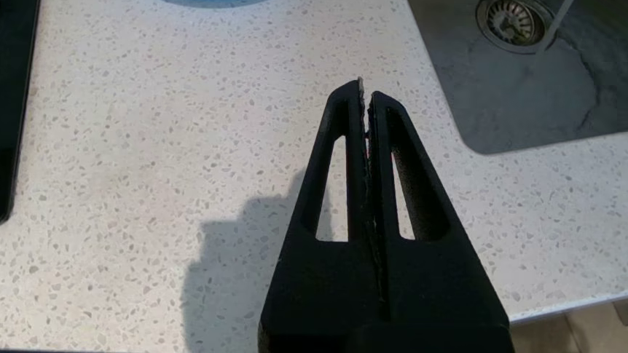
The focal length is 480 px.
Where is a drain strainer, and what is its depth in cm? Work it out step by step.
Position in the image: (513, 17)
Opposite edges: (478, 3), (543, 36)
Apparent size = √((543 - 478)² + (36 - 3)²) = 73 px
Physical size ≈ 9.7 cm
Distance = focal length · physical size / apparent size = 480 · 9.7 / 73 = 63.8 cm
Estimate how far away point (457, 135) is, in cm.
29.2
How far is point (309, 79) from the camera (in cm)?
30.6
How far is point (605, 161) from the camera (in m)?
0.293
